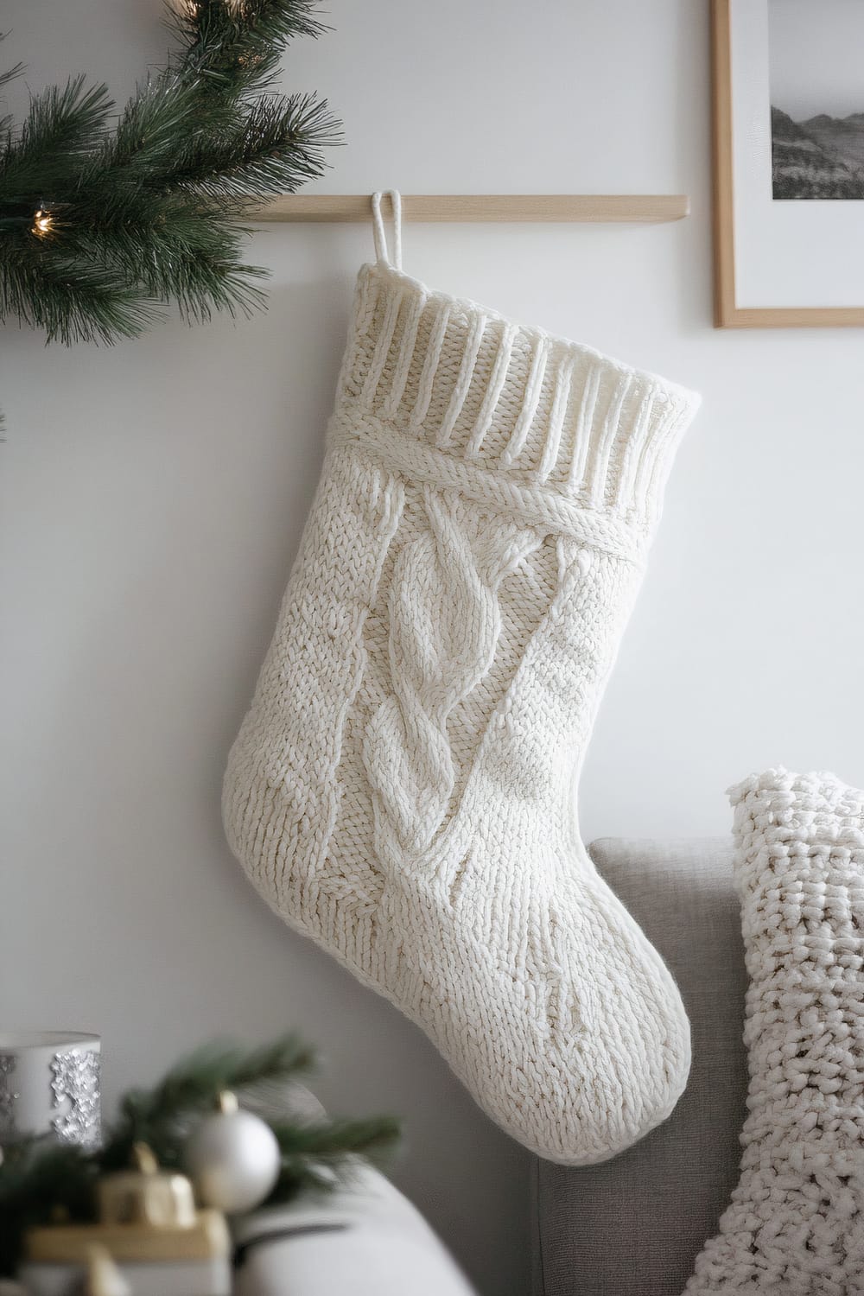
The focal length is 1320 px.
How far from the camera would you say the white knitted stocking at pixel x=470, y=710 is, in m? approx. 0.668 metres
Work out how far the point at x=103, y=949 is from the camera's viewpoint. Measure in m. approx. 0.724 metres
Guess how far the stocking hanging loop is from the lens. Measure in m. approx. 0.710 metres
